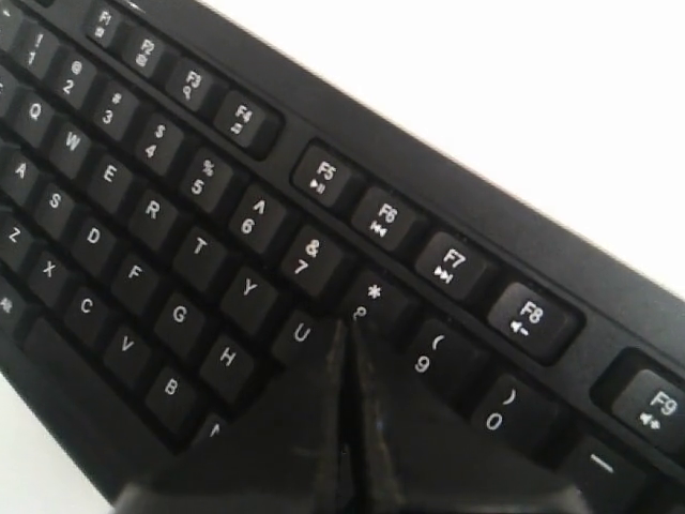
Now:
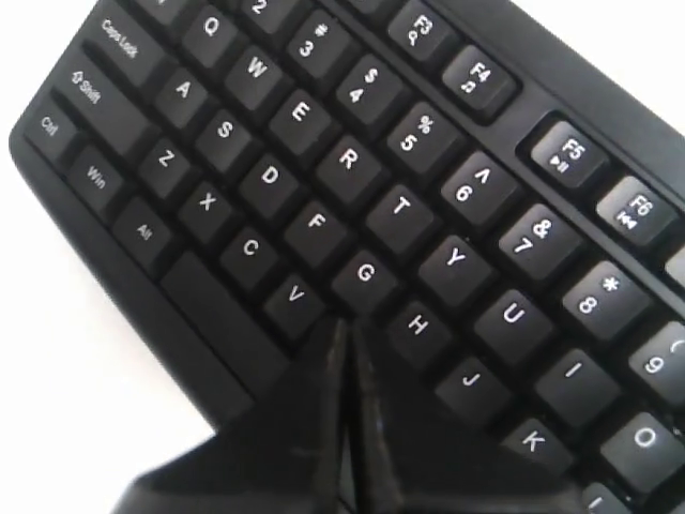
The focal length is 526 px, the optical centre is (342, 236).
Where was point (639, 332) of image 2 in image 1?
[405, 334]
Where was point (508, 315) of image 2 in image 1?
[298, 334]
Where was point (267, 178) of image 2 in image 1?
[91, 239]
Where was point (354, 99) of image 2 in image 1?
[150, 154]
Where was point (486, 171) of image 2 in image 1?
[262, 203]
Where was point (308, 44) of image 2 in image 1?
[108, 112]
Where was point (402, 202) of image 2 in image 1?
[201, 243]
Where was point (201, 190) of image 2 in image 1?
[43, 258]
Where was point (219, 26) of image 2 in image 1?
[41, 109]
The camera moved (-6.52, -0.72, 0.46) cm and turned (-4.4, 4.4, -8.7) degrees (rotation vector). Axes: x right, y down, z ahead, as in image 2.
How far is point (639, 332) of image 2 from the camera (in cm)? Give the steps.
In image 1: (405, 334)
Lens distortion: small
Without the rotation = (405, 334) rotated by (4.4, -4.4, 8.7) degrees = (352, 298)
Shift in x = 352 - 639 = -287 px
Pixels from centre = 352 - 342 = 10 px
Depth = (focal length × move right - pixels from centre × move ahead) / shift = (526 × (-6.52) - 10 × 0.46) / (-287) = (-3429.52 - 4.6) / (-287) = -3434.12 / (-287) = 12.0 cm
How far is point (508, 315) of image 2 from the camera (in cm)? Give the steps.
In image 1: (298, 334)
Lens distortion: small
Without the rotation = (298, 334) rotated by (4.4, -4.4, 8.7) degrees = (246, 283)
Shift in x = 246 - 508 = -262 px
Pixels from centre = 246 - 342 = -96 px
Depth = (focal length × move right - pixels from centre × move ahead) / shift = (526 × (-6.52) - (-96) × 0.46) / (-262) = (-3429.52 - (-44.16)) / (-262) = -3385.36 / (-262) = 12.9 cm
